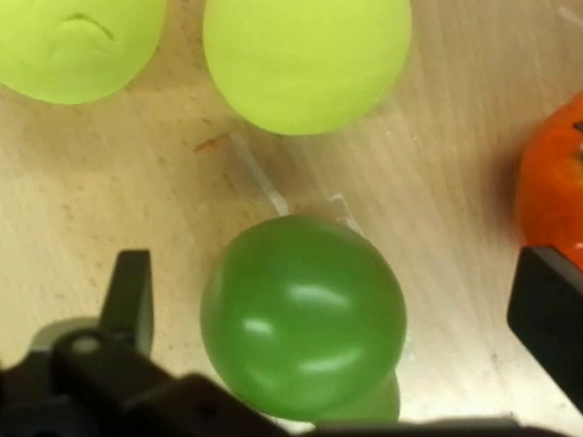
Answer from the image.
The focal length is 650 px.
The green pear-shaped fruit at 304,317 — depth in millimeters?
199mm
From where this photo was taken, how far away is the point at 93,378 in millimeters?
97mm
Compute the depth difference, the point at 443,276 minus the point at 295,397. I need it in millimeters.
63mm
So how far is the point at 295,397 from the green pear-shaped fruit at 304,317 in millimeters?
27mm
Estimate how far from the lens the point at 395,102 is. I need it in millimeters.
256mm
